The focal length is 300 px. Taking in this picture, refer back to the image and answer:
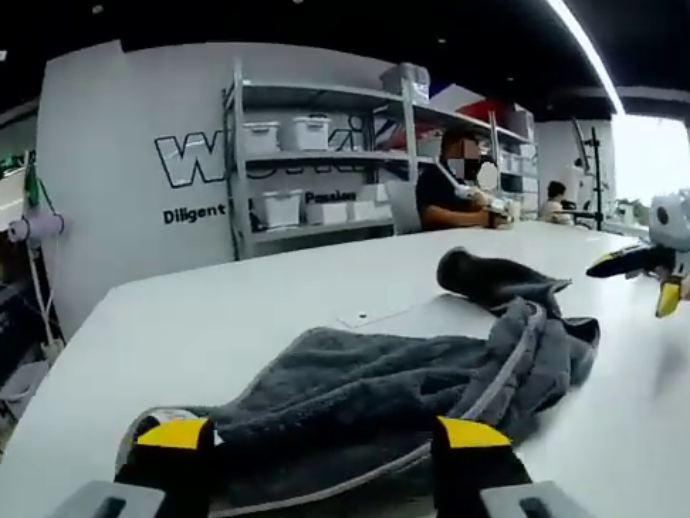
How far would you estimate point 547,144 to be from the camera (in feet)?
15.754

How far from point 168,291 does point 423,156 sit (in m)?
2.515

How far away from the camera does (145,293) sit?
619 mm

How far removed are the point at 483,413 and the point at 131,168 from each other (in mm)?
2638

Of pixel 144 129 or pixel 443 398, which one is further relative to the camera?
pixel 144 129

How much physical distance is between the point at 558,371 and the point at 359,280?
0.453m

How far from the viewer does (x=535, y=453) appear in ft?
0.480

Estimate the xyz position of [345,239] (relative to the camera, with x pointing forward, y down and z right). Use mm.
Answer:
(2903, -193, 6)

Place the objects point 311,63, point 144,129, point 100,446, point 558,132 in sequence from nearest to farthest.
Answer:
point 100,446 < point 144,129 < point 311,63 < point 558,132

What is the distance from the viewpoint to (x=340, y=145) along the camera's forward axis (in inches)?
113.77

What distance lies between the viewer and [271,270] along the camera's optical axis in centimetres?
75.5

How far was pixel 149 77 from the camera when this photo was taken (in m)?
1.804

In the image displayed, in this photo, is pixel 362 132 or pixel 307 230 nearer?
pixel 307 230

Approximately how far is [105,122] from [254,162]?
1.404 m

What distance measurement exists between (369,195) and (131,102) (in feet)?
7.359

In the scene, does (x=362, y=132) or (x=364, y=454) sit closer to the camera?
(x=364, y=454)

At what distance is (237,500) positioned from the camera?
125 millimetres

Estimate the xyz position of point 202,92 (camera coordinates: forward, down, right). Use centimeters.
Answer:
(211.3, -148.4, -121.0)

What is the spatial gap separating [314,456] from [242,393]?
0.119m

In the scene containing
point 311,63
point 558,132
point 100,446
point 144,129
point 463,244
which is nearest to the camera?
point 100,446

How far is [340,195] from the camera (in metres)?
2.964

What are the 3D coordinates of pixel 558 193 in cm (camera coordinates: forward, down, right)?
(292.9, -85.8, 261.5)

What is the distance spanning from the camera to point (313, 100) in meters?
2.351
